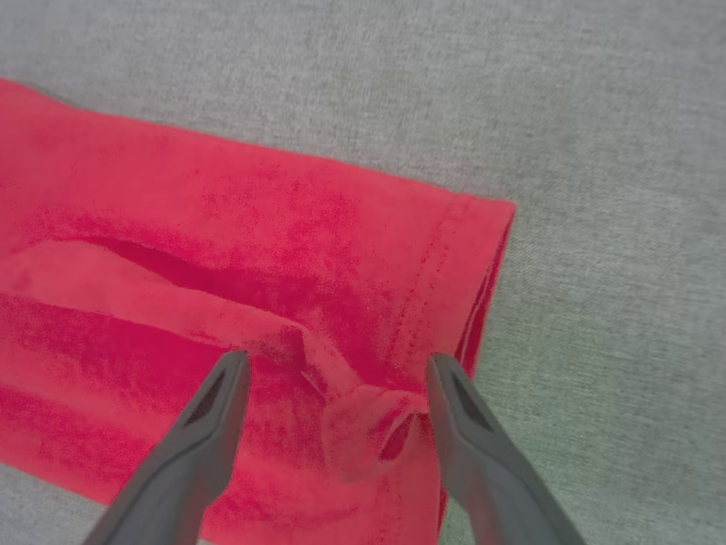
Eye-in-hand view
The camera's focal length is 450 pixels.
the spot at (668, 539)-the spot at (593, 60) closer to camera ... the spot at (668, 539)
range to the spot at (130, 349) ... 14.8 cm
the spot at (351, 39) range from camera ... 16.4 cm
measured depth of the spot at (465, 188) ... 15.0 cm
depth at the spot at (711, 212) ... 14.4 cm
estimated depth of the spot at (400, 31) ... 16.3 cm
